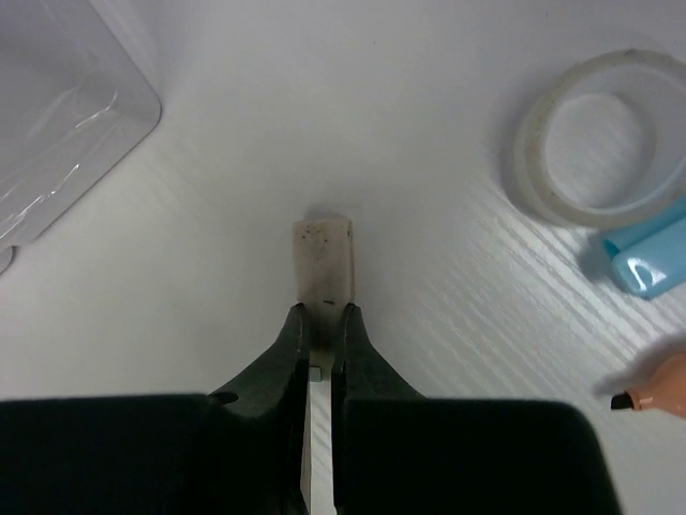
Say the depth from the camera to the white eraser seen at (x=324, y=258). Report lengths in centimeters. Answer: 14.4
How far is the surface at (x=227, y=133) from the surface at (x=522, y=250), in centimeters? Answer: 11.5
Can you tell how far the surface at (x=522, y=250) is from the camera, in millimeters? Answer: 141
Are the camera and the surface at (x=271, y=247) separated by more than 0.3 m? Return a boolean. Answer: false
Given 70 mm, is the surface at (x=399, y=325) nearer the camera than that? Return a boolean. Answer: false
